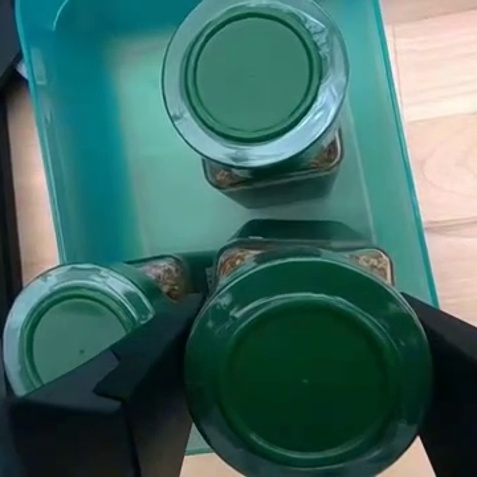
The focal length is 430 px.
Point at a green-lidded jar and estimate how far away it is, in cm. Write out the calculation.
Pixel: (255, 66)
Endpoints: (166, 103), (341, 103)
Size in the image = 341 - 166 = 175 px
Real size ~ 4.0 cm
Depth = focal length * real size / size in the image = 430 * 4.0 / 175 = 9.8 cm
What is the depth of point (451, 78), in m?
0.197
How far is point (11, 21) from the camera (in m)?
0.199
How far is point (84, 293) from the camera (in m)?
0.105
